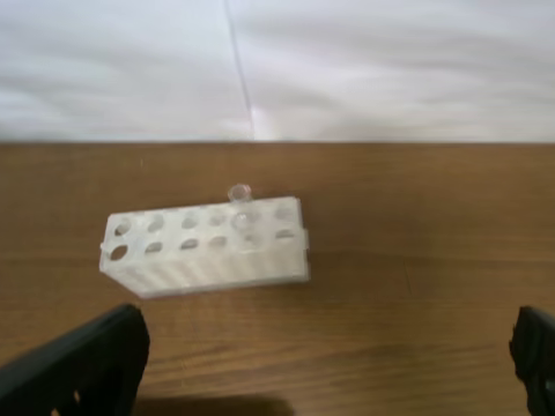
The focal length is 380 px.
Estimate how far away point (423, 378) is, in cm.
36.5
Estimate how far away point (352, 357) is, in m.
0.374
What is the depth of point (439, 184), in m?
0.479
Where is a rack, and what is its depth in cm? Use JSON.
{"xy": [205, 245], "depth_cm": 33.8}
